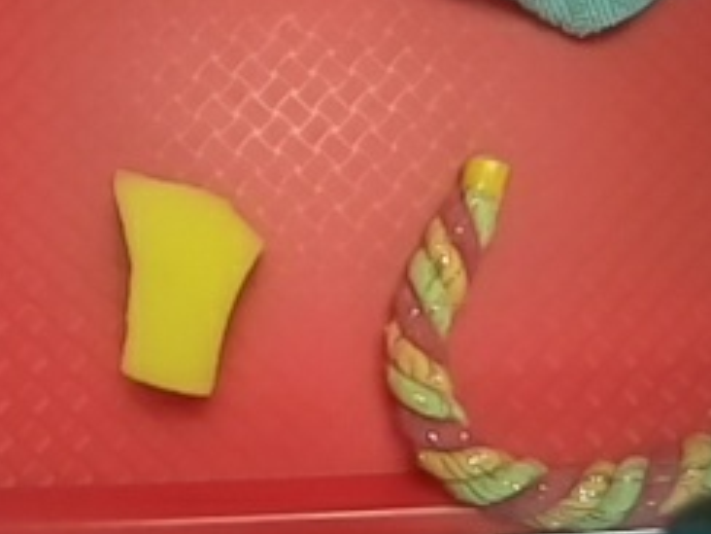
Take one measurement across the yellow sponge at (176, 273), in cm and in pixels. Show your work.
Physical size ≈ 5.8 cm
Edges: (152, 386), (194, 189)
Apparent size = √((194 - 152)² + (386 - 189)²) = 201 px
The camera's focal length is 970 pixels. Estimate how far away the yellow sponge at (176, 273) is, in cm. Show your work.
Depth = focal length × physical size / apparent size = 970 × 5.8 / 201 = 28.0 cm
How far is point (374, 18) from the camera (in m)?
0.292
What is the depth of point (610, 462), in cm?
28.3
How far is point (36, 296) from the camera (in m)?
0.283
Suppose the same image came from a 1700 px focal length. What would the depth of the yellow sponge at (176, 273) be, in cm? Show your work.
Depth = focal length × physical size / apparent size = 1700 × 5.8 / 201 = 49.1 cm
